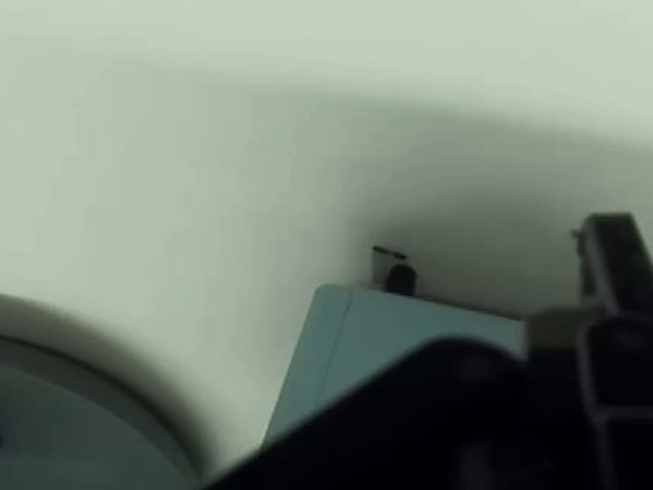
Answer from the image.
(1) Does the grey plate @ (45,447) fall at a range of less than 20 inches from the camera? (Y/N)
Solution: N
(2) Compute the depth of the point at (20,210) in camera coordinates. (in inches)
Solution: about 23.6 inches
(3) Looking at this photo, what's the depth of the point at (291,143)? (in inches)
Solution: about 20.3 inches
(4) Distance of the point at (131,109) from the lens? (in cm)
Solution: about 52.3 centimetres
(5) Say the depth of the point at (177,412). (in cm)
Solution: about 70.1 centimetres
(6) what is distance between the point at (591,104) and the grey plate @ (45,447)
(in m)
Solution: about 0.456 metres
